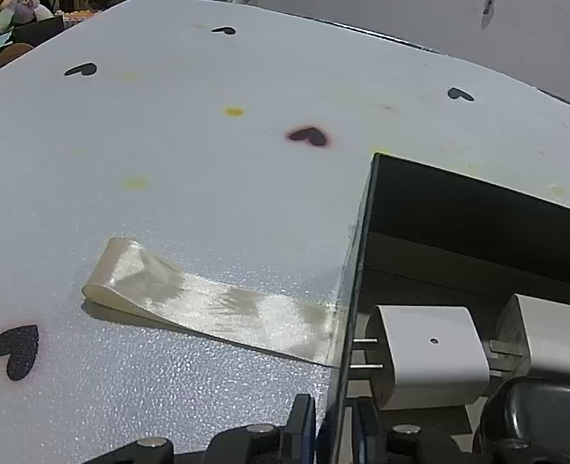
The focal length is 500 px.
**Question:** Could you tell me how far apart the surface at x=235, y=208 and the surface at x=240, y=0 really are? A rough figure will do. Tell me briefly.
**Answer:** Roughly 37 inches.

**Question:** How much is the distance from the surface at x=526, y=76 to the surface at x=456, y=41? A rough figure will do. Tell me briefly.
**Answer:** Straight line: 8 inches.

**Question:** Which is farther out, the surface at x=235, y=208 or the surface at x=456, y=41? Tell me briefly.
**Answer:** The surface at x=456, y=41 is the more distant one.

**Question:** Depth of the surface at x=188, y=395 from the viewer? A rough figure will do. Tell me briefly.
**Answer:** It's 8 inches away.

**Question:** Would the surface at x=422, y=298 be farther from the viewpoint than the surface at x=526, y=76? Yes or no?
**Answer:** no

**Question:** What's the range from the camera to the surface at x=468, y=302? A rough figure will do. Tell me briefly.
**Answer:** Depth: 9 inches.

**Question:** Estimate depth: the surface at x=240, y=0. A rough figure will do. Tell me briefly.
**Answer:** The depth is 42 inches.

